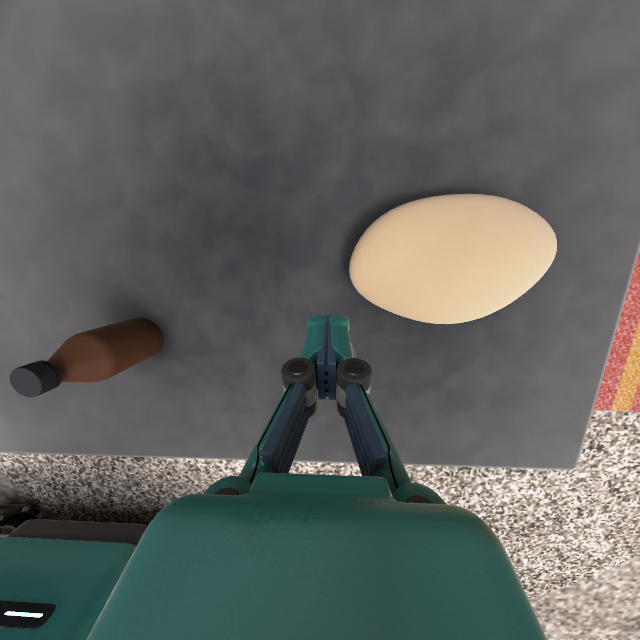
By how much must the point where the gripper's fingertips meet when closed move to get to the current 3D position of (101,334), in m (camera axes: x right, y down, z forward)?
(-0.236, 0.001, 0.111)

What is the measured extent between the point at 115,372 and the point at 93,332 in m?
0.048

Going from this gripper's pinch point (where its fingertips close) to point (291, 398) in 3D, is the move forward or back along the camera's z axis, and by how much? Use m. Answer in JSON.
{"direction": "back", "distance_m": 0.048}

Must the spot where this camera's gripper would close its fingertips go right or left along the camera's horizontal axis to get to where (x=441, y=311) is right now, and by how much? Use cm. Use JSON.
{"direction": "right", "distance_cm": 12.5}

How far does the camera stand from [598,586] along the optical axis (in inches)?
17.68

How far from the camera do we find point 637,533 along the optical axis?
41.5 centimetres

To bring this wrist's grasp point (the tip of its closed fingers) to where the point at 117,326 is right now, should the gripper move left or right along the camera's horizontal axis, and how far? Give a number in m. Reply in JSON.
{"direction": "left", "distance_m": 0.240}

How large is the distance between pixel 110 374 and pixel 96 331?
4.8cm

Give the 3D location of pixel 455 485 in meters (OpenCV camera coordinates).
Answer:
(0.240, 0.293, 0.412)

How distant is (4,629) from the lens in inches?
11.34

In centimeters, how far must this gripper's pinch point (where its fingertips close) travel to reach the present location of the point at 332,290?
16.6

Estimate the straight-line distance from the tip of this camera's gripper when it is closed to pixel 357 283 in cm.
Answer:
13.7

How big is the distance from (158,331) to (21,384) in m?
0.126

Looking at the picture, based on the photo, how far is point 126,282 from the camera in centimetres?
30.5

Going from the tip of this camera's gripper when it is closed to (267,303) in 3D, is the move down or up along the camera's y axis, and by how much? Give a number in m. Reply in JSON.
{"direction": "up", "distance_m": 0.036}

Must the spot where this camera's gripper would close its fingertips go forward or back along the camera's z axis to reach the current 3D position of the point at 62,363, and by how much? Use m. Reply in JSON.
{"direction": "forward", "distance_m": 0.080}

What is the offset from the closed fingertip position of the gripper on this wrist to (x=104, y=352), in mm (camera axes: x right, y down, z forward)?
(-226, 19, 103)

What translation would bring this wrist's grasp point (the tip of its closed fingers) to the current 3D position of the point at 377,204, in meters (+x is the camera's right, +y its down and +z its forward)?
(0.061, -0.147, 0.132)

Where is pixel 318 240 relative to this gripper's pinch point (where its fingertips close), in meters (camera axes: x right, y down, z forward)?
(-0.006, -0.110, 0.145)

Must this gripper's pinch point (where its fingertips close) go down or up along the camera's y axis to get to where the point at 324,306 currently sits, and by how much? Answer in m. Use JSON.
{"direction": "up", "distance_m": 0.032}
